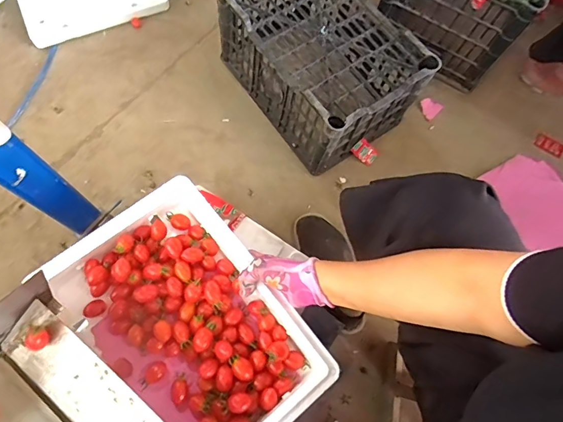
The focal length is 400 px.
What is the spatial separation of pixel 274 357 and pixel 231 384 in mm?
64

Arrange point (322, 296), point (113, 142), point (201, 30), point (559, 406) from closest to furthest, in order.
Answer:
point (559, 406), point (322, 296), point (113, 142), point (201, 30)

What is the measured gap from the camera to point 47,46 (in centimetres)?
92.2

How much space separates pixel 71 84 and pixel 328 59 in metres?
0.592

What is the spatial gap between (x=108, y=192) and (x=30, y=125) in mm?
266

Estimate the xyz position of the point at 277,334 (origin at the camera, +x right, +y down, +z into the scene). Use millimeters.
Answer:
(-7, 166, 549)

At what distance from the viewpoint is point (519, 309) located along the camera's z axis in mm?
348

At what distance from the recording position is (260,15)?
80.6cm

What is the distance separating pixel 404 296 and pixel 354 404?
184 mm

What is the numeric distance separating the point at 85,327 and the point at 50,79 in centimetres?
65.1

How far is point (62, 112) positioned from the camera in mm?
897

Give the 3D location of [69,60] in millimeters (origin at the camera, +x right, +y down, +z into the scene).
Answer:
(-509, -360, 919)

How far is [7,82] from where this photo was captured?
0.898 m

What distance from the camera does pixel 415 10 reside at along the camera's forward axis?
906 millimetres

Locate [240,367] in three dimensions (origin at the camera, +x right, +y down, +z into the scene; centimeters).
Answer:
(-5.4, 19.8, 51.5)

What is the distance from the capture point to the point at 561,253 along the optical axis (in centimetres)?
33.6

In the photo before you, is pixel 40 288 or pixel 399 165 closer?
pixel 40 288

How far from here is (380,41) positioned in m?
0.808

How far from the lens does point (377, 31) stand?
2.665 ft

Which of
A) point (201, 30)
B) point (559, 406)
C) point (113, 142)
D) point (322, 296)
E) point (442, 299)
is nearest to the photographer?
point (559, 406)

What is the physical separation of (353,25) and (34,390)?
2.635ft

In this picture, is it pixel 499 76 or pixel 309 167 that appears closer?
pixel 309 167
